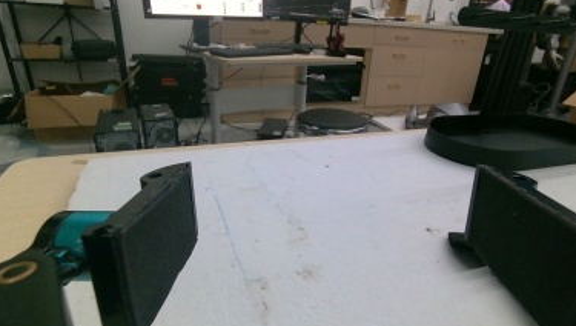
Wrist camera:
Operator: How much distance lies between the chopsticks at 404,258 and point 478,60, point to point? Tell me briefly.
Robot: I can't spot any chopsticks.
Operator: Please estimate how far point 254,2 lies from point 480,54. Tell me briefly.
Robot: Around 2.55 m, point to point.
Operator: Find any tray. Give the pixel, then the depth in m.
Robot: 513,140, 0.55 m
